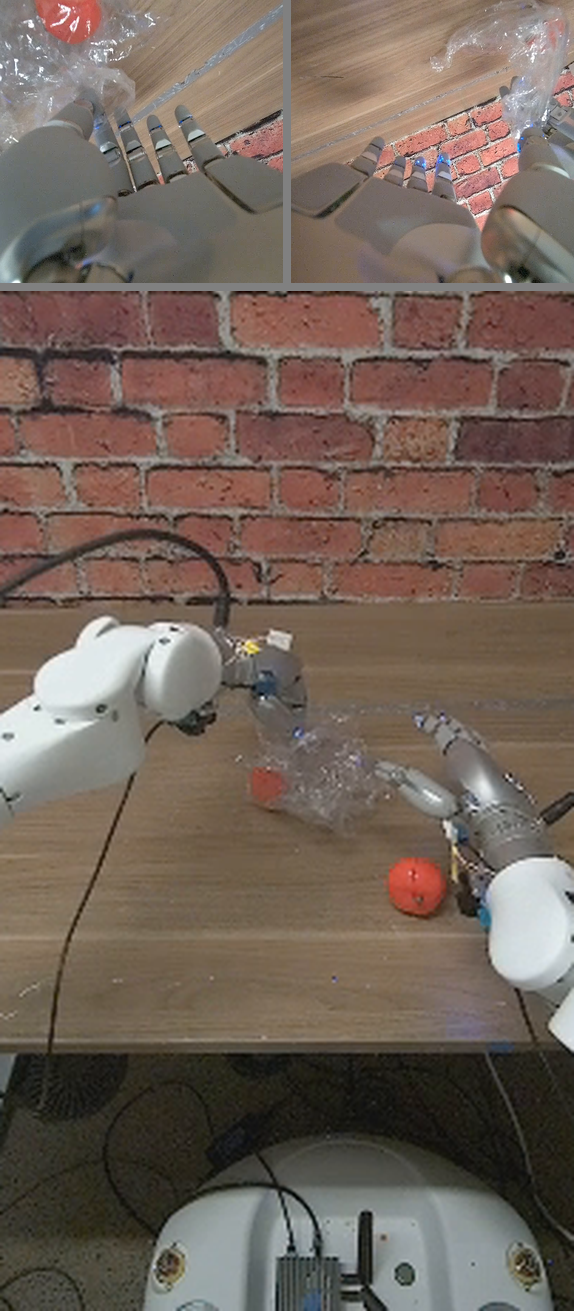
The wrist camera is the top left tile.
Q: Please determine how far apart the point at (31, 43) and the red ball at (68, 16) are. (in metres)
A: 0.039 metres
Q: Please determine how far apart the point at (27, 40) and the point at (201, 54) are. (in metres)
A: 0.190 metres
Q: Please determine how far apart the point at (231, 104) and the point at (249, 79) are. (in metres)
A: 0.054 metres
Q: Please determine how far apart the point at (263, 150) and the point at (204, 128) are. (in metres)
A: 0.149 metres
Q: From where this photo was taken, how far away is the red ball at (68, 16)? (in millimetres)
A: 139 millimetres
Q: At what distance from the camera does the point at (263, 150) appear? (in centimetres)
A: 41.2 centimetres
